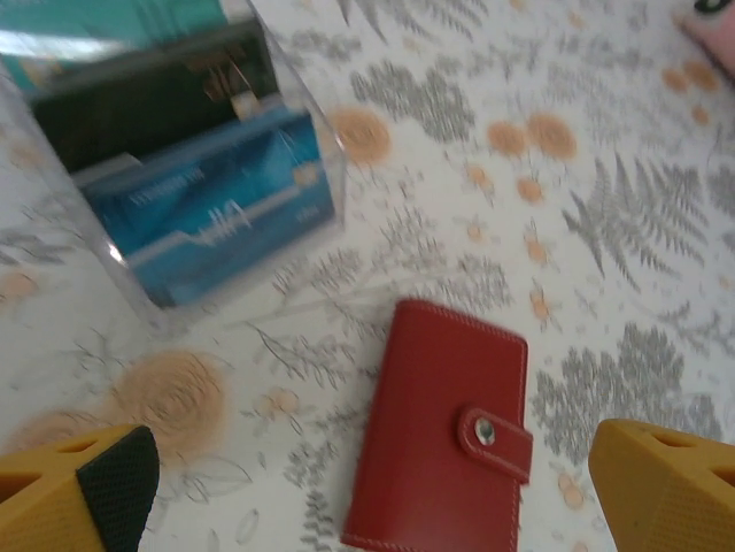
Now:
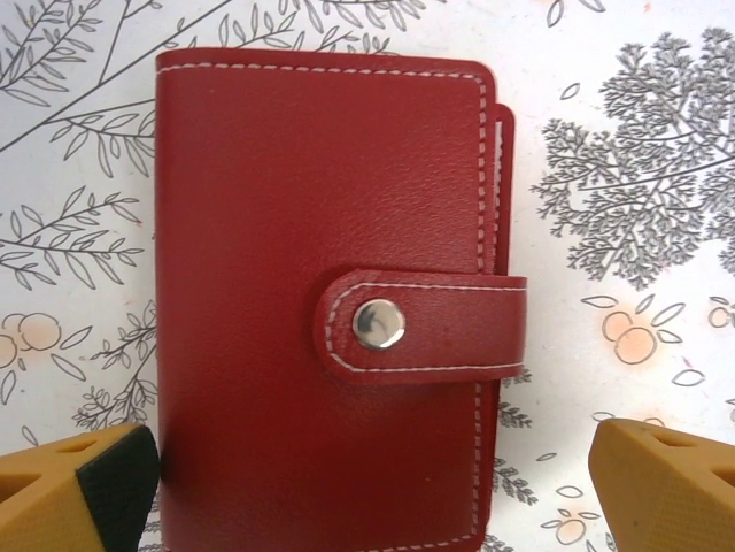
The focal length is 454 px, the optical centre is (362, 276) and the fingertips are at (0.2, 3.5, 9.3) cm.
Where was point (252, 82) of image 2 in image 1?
[439, 318]
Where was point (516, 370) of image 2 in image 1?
[527, 479]
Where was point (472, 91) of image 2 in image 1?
[520, 349]
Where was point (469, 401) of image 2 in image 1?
[511, 487]
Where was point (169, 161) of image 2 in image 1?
[396, 344]
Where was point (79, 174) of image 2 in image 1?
[332, 330]
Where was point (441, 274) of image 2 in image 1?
[506, 420]
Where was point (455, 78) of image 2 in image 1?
[514, 342]
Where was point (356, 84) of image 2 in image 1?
[477, 332]
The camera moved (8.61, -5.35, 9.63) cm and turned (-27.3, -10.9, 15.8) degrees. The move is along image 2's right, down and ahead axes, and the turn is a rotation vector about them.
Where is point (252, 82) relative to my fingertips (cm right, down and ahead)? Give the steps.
In image 1: (439, 318)
Lens distortion: small
With the camera's turn undone = (439, 318) rotated by (27.3, 10.9, -15.8) degrees = (521, 50)
Shift in x = 521 - 252 = 269 px
Pixels from centre = 521 - 362 = 159 px
Depth = (focal length × move right - pixels from centre × move ahead) / shift = (454 × 8.61 - 159 × 9.63) / 269 = (3908.94 - 1531.17) / 269 = 2377.77 / 269 = 8.8 cm
Right of the camera = (x - centre x) × depth / focal length = (252 - 362) × 8.8 / 454 = -2.1 cm
Down from the camera = (y - centre y) × depth / focal length = (82 - 276) × 8.8 / 454 = -3.8 cm
Offset = (right, down, depth) - fingertips = (-2.1, -3.8, 8.8) - (0.2, 3.5, 9.3) = (-2.3, -7.3, -0.5) cm
Between the fingers? no
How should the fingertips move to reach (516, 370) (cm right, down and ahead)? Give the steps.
In image 1: (527, 479)
Lens distortion: small
With the camera's turn undone = (527, 479) rotated by (27.3, 10.9, -15.8) degrees = (640, 195)
Shift in y = 195 - 370 = -175 px
Pixels from centre = 195 - 276 = -81 px
Depth = (focal length × move down - pixels from centre × move ahead) / shift = (454 × (-5.35) - (-81) × 9.63) / (-175) = (-2428.9 - (-780.03)) / (-175) = -1648.87 / (-175) = 9.4 cm
Right of the camera = (x - centre x) × depth / focal length = (516 - 362) × 9.4 / 454 = 3.2 cm
Down from the camera = (y - centre y) × depth / focal length = (370 - 276) × 9.4 / 454 = 1.9 cm
Offset = (right, down, depth) - fingertips = (3.2, 1.9, 9.4) - (0.2, 3.5, 9.3) = (3.0, -1.6, 0.1) cm
Between the fingers? maybe
